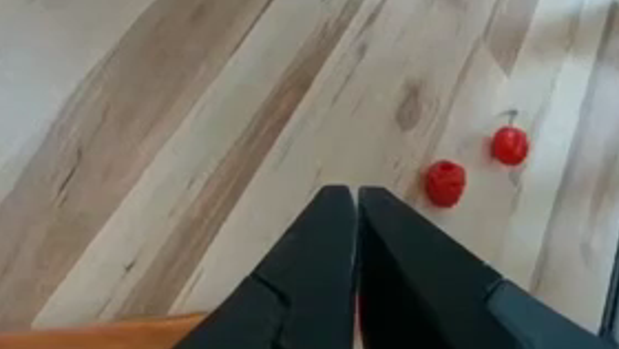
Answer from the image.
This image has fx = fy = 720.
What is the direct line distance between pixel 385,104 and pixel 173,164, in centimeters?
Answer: 14.6
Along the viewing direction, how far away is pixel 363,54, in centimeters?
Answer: 39.4
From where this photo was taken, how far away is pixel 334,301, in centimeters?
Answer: 7.0
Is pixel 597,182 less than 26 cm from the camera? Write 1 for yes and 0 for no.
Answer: 0
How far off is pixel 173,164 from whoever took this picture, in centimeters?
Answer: 29.9
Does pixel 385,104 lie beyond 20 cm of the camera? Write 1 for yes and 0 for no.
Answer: 1
